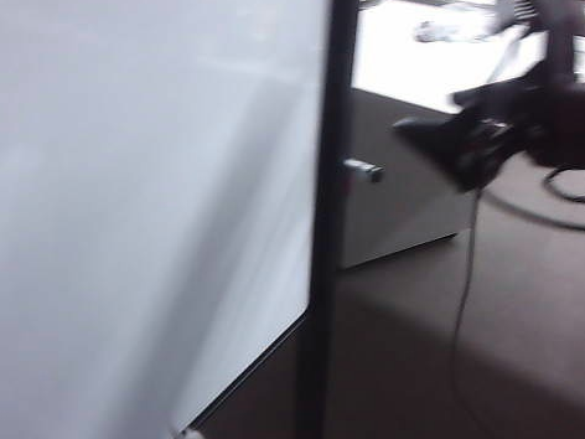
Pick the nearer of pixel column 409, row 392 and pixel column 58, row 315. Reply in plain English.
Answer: It's pixel column 58, row 315.
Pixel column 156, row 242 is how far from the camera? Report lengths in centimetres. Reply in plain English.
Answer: I'd estimate 40.0 cm.
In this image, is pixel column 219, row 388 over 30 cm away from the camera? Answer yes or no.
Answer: Yes
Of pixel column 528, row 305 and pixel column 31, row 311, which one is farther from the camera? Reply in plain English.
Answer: Pixel column 528, row 305 is further.
